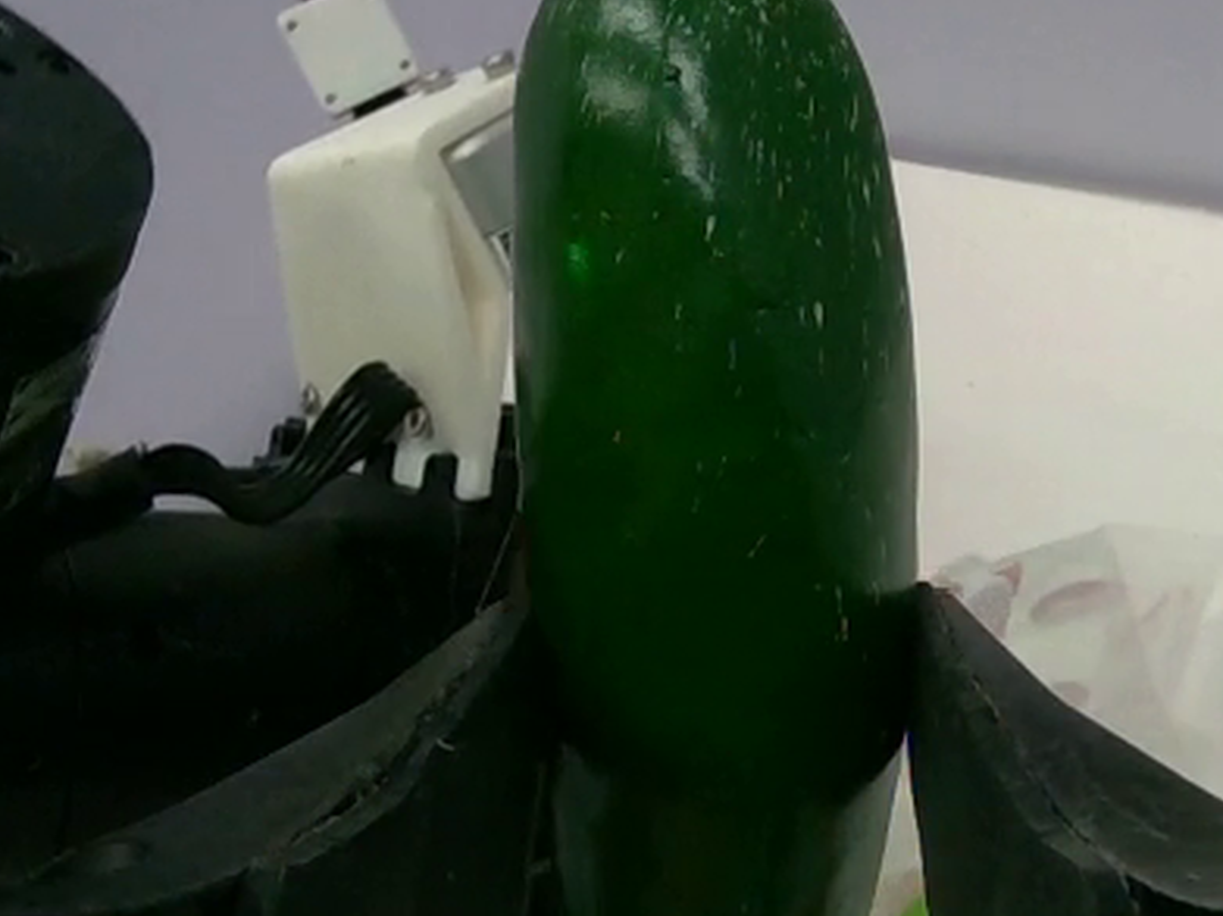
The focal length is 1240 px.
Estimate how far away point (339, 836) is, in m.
0.079
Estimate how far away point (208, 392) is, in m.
0.720
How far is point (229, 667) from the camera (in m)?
0.170
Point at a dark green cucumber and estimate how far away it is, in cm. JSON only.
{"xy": [711, 292], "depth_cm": 11.6}
